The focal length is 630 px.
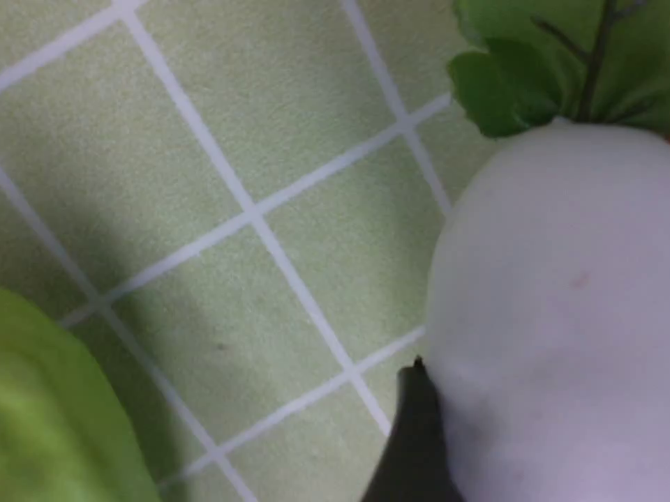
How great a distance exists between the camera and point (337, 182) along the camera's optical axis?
6.25 inches

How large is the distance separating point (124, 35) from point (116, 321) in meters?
0.068

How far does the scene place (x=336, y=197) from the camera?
160mm

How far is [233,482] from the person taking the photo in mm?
175

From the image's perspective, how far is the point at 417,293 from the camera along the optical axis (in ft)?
0.562

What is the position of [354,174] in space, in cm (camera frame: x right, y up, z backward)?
(0.5, 1.9, -15.9)

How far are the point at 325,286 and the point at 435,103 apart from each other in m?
0.054

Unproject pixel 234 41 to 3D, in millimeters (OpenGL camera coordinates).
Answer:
(-23, 48, -145)

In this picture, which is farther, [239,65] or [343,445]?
[343,445]

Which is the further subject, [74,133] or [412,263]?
[412,263]

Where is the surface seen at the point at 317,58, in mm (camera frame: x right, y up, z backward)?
(-4, 45, -150)

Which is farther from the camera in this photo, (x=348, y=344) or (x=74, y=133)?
(x=348, y=344)

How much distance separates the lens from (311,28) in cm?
14.8

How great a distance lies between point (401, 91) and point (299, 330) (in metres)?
0.067

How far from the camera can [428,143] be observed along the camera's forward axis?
161 mm

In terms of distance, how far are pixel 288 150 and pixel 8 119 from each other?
2.44 inches

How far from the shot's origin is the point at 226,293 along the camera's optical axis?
16.2 centimetres

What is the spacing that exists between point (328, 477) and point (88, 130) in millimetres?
113

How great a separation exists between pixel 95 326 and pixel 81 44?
6.6 centimetres

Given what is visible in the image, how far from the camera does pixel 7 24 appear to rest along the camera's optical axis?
0.135m

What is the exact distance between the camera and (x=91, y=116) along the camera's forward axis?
143mm
